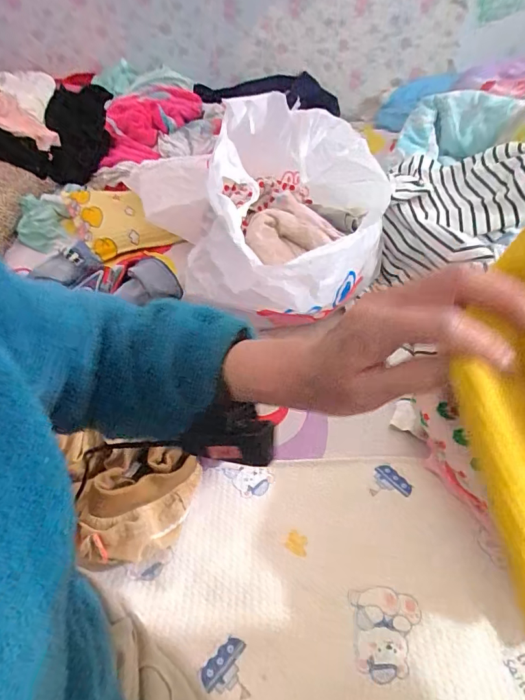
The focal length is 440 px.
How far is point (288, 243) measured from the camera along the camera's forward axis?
27.69 inches

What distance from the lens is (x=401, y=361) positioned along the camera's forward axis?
0.716 ft

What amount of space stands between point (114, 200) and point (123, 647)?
3.028 feet

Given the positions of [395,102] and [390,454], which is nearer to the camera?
[390,454]

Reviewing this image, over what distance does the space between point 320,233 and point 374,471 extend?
365 millimetres

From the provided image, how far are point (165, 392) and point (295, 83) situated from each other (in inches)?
53.93

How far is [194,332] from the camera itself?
323 mm

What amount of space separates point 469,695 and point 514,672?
49mm

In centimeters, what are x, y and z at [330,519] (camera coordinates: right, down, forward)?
(8.2, 20.4, 53.0)

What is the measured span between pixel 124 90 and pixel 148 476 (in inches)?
46.57

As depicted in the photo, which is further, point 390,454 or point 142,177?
point 142,177

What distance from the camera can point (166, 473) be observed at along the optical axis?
51.1 cm

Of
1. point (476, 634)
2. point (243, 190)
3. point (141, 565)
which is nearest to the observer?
point (476, 634)

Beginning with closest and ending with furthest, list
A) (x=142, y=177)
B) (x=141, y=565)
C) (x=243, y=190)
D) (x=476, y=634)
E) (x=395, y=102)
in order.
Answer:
(x=476, y=634) → (x=141, y=565) → (x=243, y=190) → (x=142, y=177) → (x=395, y=102)

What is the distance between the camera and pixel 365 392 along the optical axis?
230 millimetres

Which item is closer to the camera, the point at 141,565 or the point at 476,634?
the point at 476,634

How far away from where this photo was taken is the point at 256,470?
1.881 ft

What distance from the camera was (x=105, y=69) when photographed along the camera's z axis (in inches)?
50.43

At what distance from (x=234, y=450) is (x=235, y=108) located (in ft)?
1.896

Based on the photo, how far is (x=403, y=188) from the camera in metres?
0.780

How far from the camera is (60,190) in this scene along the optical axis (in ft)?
3.508

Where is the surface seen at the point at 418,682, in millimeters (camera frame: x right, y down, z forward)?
(147, 313, 414)

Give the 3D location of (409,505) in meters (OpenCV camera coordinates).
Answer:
(0.182, 0.193, 0.545)
